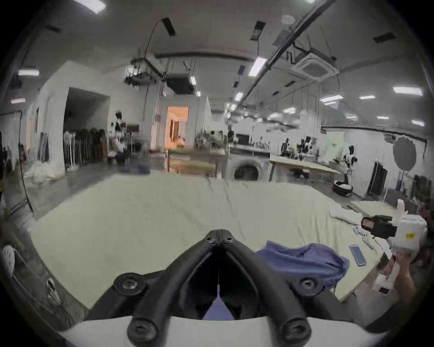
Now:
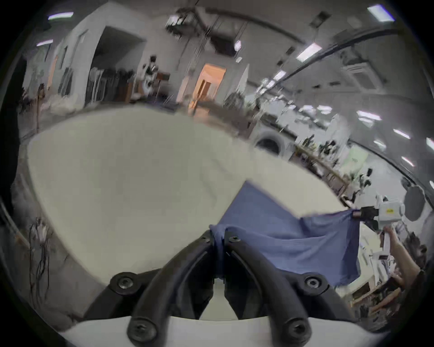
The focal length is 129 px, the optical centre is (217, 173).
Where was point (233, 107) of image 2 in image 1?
[202, 147]
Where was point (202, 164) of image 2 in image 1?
[182, 231]
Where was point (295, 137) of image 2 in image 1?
[268, 154]
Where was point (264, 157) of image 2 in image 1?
[242, 189]
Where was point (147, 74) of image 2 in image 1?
[117, 131]
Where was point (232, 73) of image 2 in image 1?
[195, 108]
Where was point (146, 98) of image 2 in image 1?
[122, 153]
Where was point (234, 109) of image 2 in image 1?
[204, 150]
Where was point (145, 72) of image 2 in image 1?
[115, 130]
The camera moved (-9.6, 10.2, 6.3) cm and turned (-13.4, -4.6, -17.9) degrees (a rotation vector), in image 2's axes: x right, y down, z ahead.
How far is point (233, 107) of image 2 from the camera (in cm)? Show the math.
In image 1: (202, 147)
Lens distortion: too large to triangulate
Depth ≈ 162.6 cm
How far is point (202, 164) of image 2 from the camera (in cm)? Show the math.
In image 1: (182, 231)
Lens distortion: too large to triangulate
Depth ≈ 46.5 cm
